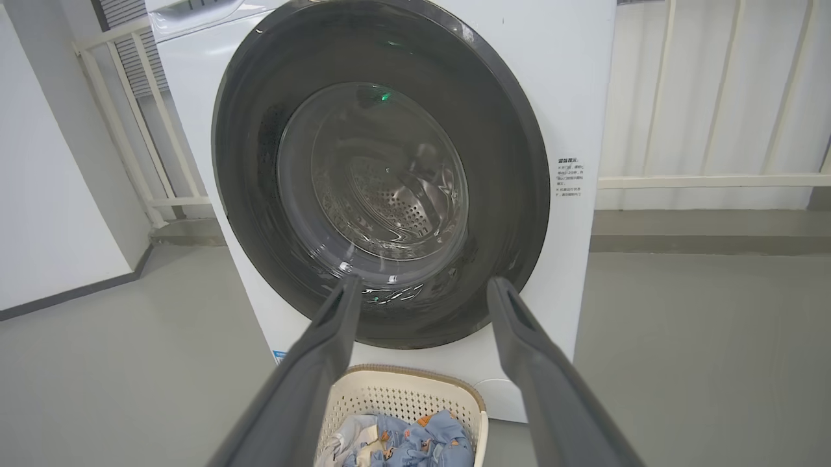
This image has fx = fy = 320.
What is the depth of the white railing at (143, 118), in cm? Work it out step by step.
Actual size ≈ 80.3 cm
Edges: (109, 30), (177, 205)
Size in pixels = √((177 - 109)² + (205 - 30)²) = 188 px
Depth = focal length · actual size / size in pixels = 320 · 80.3 / 188 = 136.7 cm
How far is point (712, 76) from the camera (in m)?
0.973
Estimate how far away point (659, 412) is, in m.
0.567
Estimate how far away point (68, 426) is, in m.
0.666
